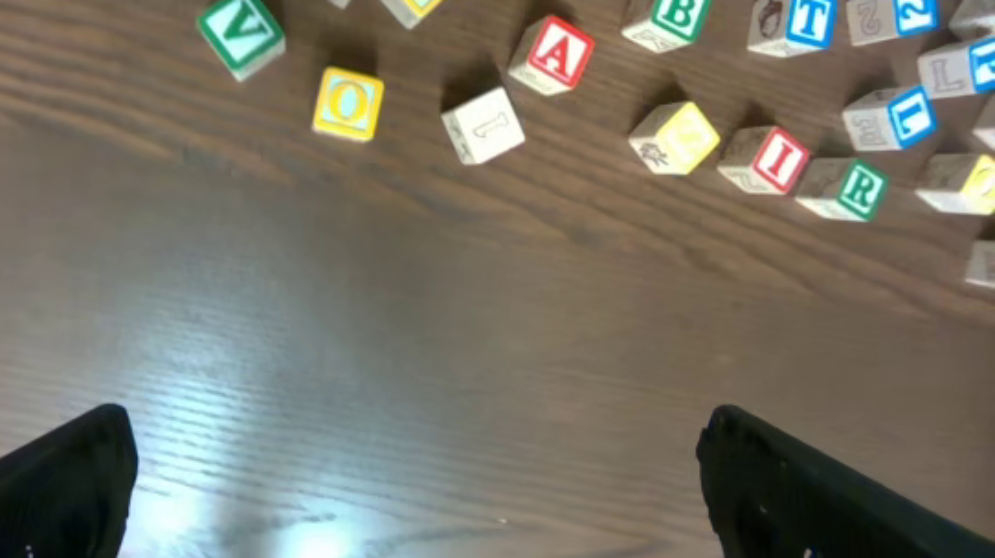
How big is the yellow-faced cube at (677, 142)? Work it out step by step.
Physical size ≈ 3.8 cm
Edge pixels: (650, 115), (698, 163)
Size in pixels = √((698 − 650)² + (163 − 115)²) = 68 px
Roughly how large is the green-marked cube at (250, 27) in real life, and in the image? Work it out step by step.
Physical size ≈ 3.0 cm
Edge pixels: (217, 52), (269, 13)
Size in pixels = √((269 − 217)² + (52 − 13)²) = 65 px
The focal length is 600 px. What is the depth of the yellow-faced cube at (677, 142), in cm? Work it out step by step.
Depth = focal length × physical size / size in pixels = 600 × 3.8 / 68 = 33.5 cm
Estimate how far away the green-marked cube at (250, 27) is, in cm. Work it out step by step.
Depth = focal length × physical size / size in pixels = 600 × 3.0 / 65 = 27.7 cm
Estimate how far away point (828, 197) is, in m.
0.357
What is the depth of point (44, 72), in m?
0.289
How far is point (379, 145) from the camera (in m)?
0.325
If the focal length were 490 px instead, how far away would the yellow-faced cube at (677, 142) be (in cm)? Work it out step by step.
Depth = focal length × physical size / size in pixels = 490 × 3.8 / 68 = 27.4 cm
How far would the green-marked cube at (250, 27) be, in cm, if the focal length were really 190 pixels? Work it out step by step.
Depth = focal length × physical size / size in pixels = 190 × 3.0 / 65 = 8.8 cm
